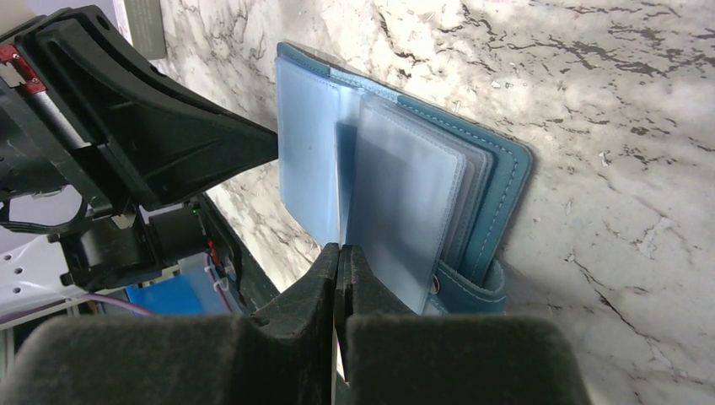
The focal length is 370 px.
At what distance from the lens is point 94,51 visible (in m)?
0.17

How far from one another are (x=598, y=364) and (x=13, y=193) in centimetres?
27.4

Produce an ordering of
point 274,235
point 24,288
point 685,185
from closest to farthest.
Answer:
point 685,185 → point 274,235 → point 24,288

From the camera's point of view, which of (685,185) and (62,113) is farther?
(62,113)

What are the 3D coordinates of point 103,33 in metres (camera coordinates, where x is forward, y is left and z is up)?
(0.181, 0.129, 0.086)

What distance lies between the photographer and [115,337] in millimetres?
32

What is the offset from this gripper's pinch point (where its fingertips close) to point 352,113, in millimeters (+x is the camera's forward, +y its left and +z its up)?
(12, -3, 59)

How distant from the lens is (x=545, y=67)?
100 mm

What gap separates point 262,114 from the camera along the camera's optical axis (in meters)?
0.26

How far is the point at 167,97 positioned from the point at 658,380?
0.766 ft

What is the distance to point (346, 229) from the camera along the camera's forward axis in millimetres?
183

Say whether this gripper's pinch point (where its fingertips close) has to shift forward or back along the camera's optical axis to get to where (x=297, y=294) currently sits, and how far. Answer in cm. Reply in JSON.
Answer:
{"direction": "back", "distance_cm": 5.9}

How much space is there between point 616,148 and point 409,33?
0.08 metres

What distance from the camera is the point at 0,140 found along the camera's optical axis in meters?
0.17

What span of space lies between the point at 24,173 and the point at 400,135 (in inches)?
7.48

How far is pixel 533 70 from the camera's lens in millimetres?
103

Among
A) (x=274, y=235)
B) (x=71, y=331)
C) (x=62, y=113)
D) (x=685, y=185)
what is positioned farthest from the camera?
(x=274, y=235)

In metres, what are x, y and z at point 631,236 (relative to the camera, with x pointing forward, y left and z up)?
(0.095, -0.071, -0.008)

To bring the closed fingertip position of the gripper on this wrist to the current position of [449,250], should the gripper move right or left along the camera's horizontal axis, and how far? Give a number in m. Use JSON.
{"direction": "right", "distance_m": 0.040}

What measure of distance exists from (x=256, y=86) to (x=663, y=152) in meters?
0.23

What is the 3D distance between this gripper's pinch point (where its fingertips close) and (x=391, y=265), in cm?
2.4

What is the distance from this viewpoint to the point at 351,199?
0.17 metres

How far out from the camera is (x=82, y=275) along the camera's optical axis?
1.194 ft

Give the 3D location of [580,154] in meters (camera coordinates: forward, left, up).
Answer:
(0.100, -0.061, 0.014)

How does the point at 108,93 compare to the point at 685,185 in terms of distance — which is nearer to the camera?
the point at 685,185

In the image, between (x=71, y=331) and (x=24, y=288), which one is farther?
(x=24, y=288)

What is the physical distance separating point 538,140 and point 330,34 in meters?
0.11
